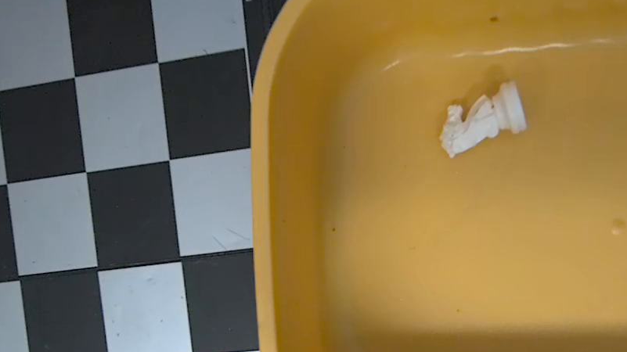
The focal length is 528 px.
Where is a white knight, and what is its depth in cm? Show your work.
Position in the image: (481, 118)
Edges: (441, 134), (523, 103)
Size in the image = sqrt((523 - 441)^2 + (134 - 103)^2) = 88 px
True size: about 3.1 cm
Depth = focal length * true size / size in the image = 528 * 3.1 / 88 = 18.6 cm
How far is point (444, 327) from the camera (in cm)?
21.0
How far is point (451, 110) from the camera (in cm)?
20.2
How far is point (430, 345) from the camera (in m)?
0.211
